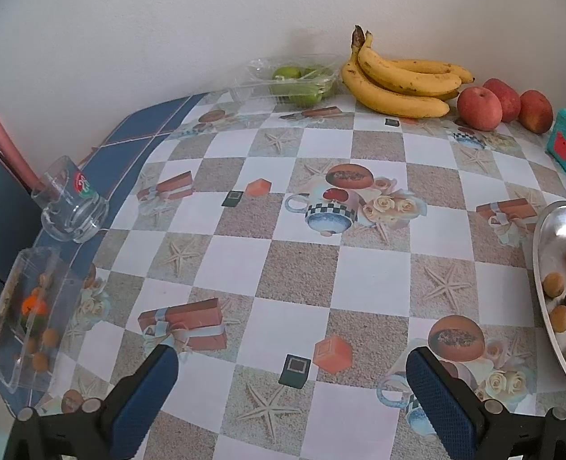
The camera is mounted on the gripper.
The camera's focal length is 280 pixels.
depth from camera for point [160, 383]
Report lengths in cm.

around 8.2 cm

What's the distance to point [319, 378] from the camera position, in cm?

around 18.3 cm

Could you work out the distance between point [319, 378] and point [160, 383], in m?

around 0.136 m

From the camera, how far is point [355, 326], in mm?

around 204 mm

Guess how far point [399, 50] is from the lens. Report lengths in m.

around 0.384 m

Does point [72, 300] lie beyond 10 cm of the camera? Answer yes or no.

yes

